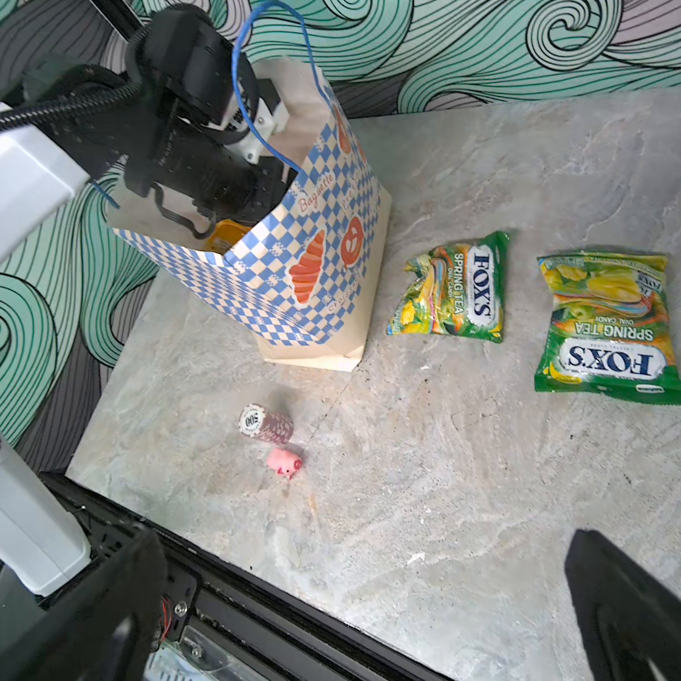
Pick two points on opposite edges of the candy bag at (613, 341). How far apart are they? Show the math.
Actual span ≈ 15.1 cm
Edges: (612, 396), (617, 252)
Apparent span = √((617 - 612)² + (396 - 252)²) = 144 px
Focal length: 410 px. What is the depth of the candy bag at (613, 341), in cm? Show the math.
Depth = focal length · actual span / apparent span = 410 · 15.1 / 144 = 43.0 cm
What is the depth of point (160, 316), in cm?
76.2
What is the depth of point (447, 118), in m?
0.680
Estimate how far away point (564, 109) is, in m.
0.600
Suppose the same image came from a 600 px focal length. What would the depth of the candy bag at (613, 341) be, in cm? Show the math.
Depth = focal length · actual span / apparent span = 600 · 15.1 / 144 = 62.9 cm
